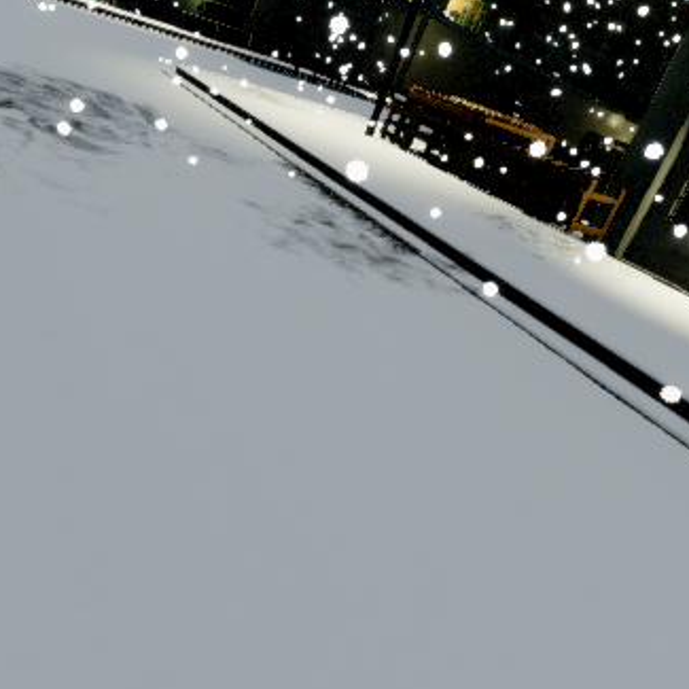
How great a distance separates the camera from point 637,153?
565 inches

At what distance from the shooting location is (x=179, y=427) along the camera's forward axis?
3.87 metres

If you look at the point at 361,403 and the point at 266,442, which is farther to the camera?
the point at 361,403

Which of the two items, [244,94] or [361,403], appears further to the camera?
[244,94]

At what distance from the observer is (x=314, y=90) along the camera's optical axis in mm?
32339

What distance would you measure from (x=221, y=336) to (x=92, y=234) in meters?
1.94

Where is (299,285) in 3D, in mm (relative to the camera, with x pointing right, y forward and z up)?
(-470, 6808, 610)

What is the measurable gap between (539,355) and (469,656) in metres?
4.75

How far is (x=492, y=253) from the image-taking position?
10143 millimetres

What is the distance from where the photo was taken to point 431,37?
2405 centimetres

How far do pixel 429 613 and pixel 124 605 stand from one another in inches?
56.6

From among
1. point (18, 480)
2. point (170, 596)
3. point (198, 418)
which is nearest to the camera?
point (170, 596)

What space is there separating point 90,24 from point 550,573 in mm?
27348

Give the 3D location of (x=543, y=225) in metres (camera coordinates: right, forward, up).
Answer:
(4.11, 14.49, 2.51)

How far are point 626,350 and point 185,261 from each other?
4.80m

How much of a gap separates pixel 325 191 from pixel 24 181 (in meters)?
5.62

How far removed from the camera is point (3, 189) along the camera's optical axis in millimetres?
6333

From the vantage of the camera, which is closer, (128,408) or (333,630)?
(333,630)

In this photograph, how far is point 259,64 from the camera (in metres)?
36.1

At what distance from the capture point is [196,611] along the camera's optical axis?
9.11 feet

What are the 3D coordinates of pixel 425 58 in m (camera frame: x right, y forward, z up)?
(2.80, 24.36, 10.30)

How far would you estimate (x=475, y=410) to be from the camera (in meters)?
5.57

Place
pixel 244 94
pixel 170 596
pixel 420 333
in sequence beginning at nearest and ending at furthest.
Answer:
pixel 170 596, pixel 420 333, pixel 244 94
